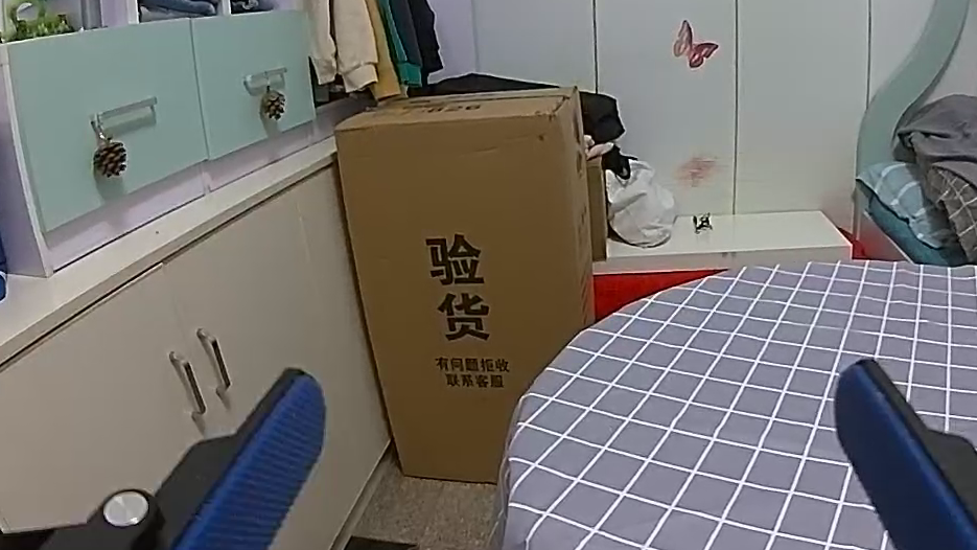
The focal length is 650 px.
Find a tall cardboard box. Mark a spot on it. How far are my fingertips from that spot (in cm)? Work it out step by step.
Where the fingertips would meet: at (575, 360), depth ≈ 13.1 cm
Tall cardboard box: at (464, 193), depth ≈ 116.4 cm
Ahead = object depth - fingertip depth = 116.4 - 13.1 = 103.3 cm
Right of the fingertips ≈ -20.4 cm
Down from the fingertips ≈ -3.2 cm
Distance = √(ahead² + right² + down²) = √(103.3² + (-20.4)² + (-3.2)²) = 105.3 cm
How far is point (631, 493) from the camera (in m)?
0.381
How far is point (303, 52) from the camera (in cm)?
121.5
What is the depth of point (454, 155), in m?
1.143
